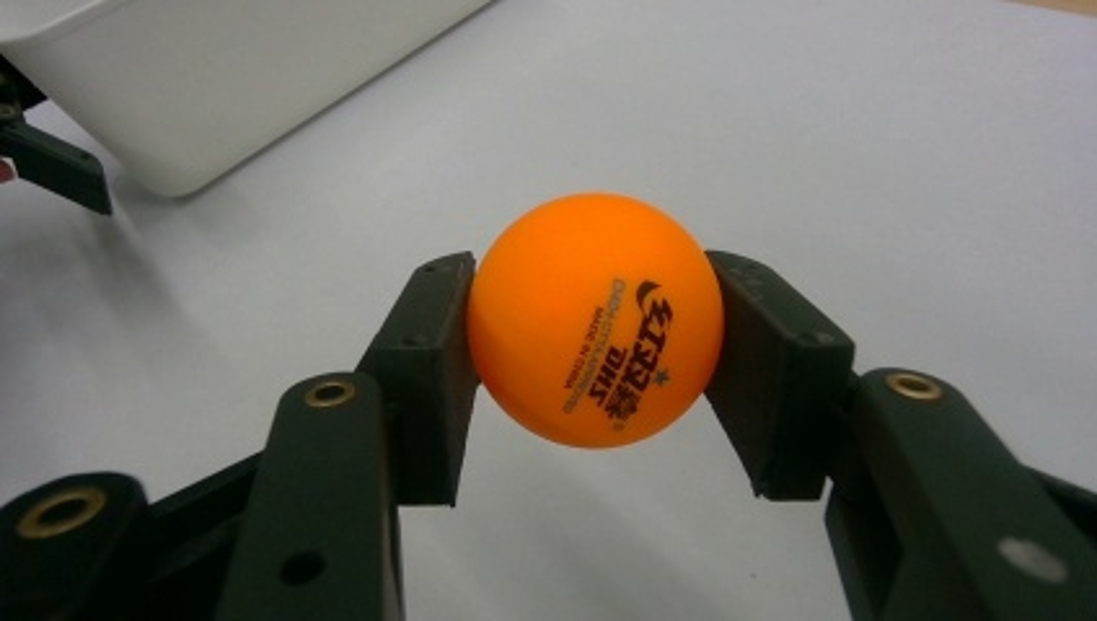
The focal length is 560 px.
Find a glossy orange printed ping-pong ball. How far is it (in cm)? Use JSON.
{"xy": [596, 309], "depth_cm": 8.2}
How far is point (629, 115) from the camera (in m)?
0.276
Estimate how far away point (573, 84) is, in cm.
30.2
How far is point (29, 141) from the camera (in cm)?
22.3
